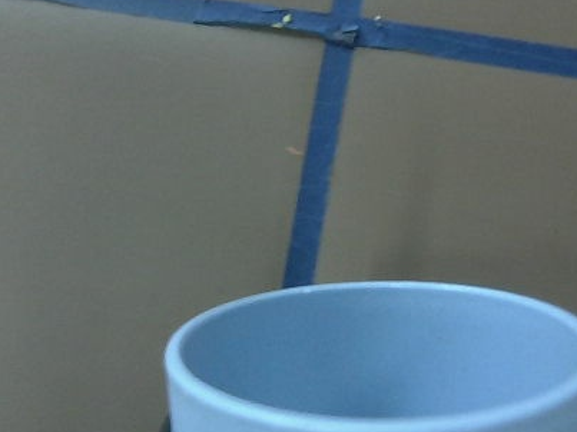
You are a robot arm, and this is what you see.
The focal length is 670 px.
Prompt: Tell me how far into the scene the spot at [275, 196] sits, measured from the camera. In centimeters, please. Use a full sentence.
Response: Relative to the camera, the spot at [275, 196] sits at a depth of 22.0 centimeters.

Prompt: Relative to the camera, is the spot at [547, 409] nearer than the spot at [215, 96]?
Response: Yes

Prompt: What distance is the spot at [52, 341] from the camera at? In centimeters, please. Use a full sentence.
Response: From where the picture was taken, the spot at [52, 341] is about 22.5 centimeters away.

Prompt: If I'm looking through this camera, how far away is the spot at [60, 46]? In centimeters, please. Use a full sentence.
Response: The camera is separated from the spot at [60, 46] by 23.2 centimeters.

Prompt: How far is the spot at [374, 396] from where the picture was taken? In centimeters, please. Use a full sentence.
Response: The distance between the camera and the spot at [374, 396] comes out to 15.2 centimeters.

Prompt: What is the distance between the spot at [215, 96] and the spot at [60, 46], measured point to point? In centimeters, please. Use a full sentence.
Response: Measured point to point, the spot at [215, 96] and the spot at [60, 46] are 5.8 centimeters apart.

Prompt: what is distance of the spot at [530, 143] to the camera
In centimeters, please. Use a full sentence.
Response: Relative to the camera, the spot at [530, 143] sits at a depth of 21.1 centimeters.

